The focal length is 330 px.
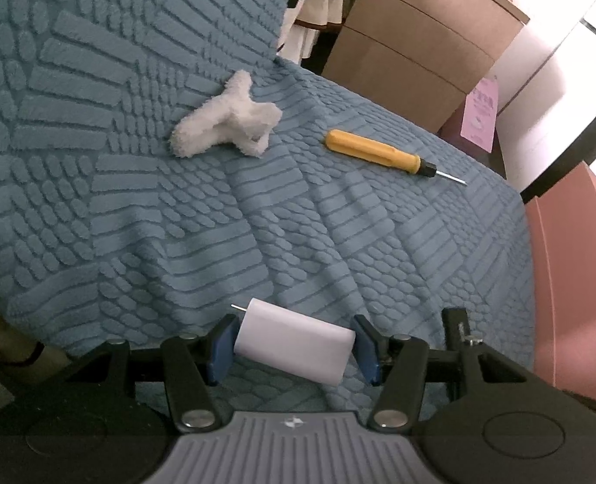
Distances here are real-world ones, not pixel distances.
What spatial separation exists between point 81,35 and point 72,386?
5.40 inches

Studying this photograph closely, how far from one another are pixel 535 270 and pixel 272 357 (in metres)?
0.326

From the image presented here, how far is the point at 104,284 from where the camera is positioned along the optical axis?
6.38 inches

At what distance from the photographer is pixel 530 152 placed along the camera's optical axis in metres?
0.875

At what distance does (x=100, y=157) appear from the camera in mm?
152

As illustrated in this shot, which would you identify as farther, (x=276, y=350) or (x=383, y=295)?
(x=383, y=295)

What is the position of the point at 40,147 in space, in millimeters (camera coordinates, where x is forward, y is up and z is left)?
(105, 42, 111)

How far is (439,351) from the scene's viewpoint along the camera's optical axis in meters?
0.098

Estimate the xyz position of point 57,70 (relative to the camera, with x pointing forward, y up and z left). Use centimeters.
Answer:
(9.7, 7.4, 10.2)

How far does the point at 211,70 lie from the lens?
22.1cm

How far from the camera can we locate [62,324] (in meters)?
0.135

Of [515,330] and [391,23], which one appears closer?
[515,330]

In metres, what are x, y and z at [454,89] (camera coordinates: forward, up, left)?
(0.761, 0.423, -0.431)

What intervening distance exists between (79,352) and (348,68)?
0.906 m

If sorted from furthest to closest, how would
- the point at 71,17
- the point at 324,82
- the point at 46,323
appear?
the point at 324,82 → the point at 46,323 → the point at 71,17

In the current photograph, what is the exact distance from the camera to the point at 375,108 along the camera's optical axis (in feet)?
1.127

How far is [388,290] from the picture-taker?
0.781ft

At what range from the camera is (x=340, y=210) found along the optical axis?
0.258m

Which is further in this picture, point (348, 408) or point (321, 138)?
point (321, 138)

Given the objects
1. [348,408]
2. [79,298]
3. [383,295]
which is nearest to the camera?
[79,298]

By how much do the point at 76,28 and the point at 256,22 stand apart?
0.191m

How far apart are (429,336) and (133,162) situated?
0.239 meters
